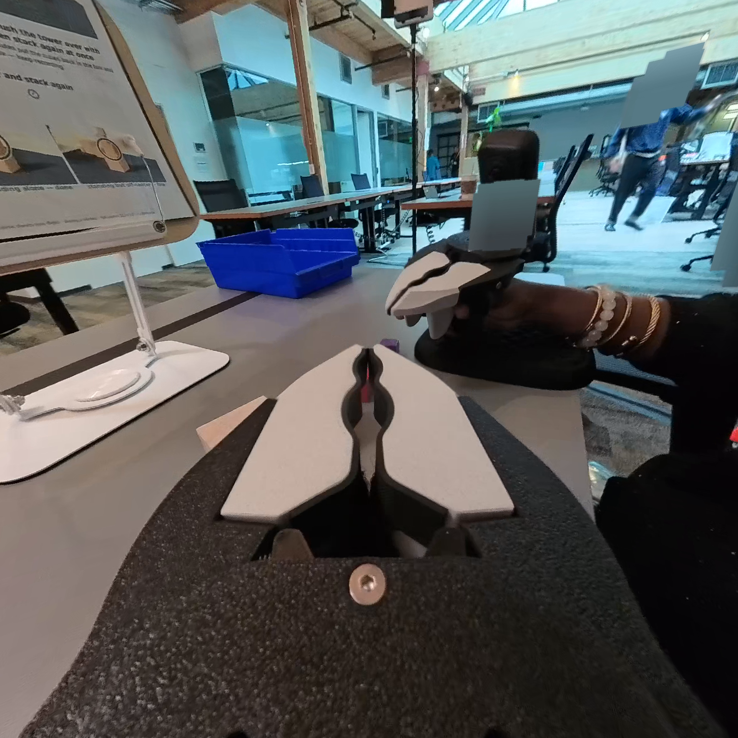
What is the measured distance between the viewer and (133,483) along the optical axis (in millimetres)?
235

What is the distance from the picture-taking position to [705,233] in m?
3.425

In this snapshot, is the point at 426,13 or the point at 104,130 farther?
the point at 426,13

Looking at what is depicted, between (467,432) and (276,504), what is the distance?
0.166 feet

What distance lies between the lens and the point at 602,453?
1.102 m

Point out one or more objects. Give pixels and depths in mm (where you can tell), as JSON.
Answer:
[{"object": "red block", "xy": [366, 389]}, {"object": "grey desk", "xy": [279, 331], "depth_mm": 475}]

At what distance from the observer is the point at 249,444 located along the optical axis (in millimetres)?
81

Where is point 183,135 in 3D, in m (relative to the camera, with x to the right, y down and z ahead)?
(-2.679, -3.380, 4.481)

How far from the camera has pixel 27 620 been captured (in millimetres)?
162

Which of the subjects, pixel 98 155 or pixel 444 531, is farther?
pixel 98 155

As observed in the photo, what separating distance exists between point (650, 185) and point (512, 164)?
5793 mm

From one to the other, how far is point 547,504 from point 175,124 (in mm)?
6184

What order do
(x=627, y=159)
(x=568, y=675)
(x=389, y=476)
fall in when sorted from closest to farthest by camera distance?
(x=568, y=675) < (x=389, y=476) < (x=627, y=159)

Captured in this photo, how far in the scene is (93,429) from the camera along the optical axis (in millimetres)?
292

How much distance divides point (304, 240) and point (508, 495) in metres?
0.811

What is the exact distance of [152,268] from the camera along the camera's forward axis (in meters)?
4.420

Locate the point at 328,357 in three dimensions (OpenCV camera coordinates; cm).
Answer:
(-5.1, -1.4, 38.9)

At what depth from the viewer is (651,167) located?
3.993 metres
